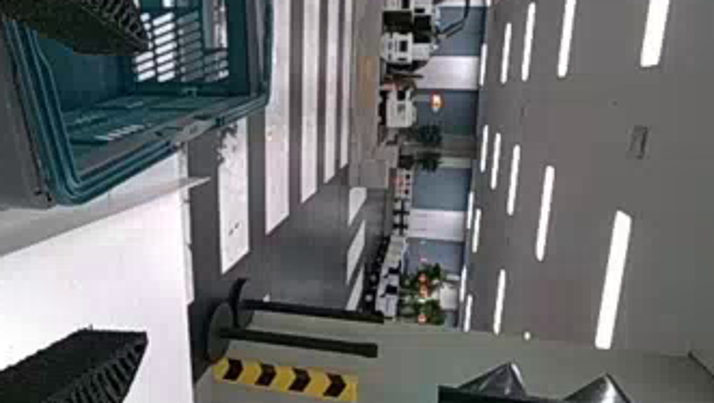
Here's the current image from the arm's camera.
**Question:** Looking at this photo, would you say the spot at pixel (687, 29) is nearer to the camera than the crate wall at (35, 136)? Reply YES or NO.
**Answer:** NO

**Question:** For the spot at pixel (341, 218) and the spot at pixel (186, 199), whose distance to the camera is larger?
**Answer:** the spot at pixel (341, 218)

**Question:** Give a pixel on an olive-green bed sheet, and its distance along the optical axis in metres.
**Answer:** no olive-green bed sheet in view

